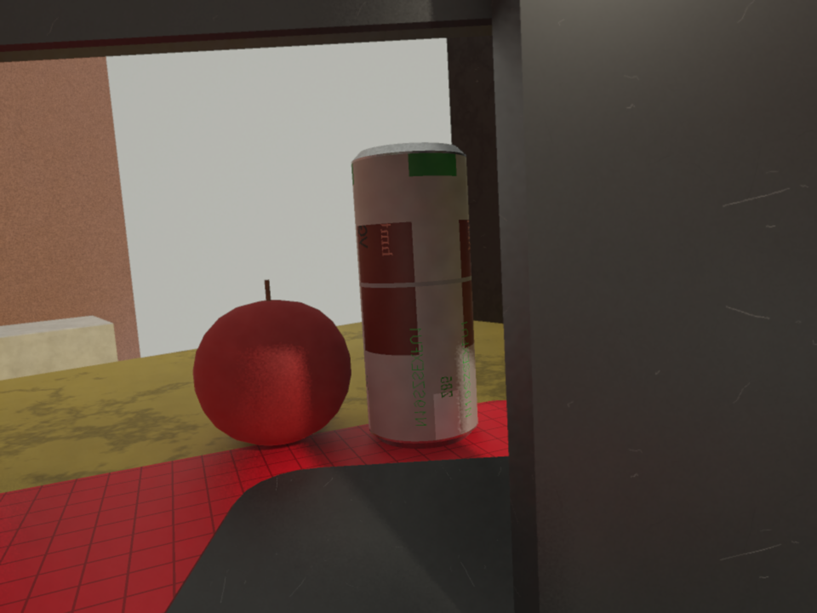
- relative depth the point at x=212, y=519 wrt the point at x=565, y=174: 10.8cm.
- relative depth the can @ x=415, y=293 wrt the point at x=752, y=438: 14.5cm.
- relative depth the point at x=488, y=172 wrt the point at x=408, y=353: 47.0cm.
- relative depth the point at x=465, y=104 wrt the point at x=25, y=610: 57.9cm.
- the point at x=25, y=610 distance from the can @ x=415, y=293: 16.4cm.
- d(the point at x=565, y=174, the point at x=465, y=104): 68.7cm.
